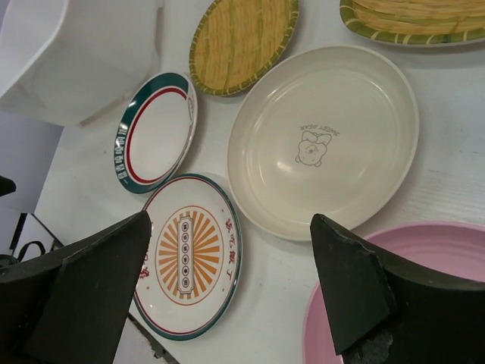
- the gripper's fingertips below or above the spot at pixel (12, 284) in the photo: Above.
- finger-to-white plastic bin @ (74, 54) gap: 16 inches.
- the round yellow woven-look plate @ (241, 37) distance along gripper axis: 13 inches.
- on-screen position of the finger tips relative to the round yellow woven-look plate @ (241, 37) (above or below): Below.
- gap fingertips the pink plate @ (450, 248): 7 inches.
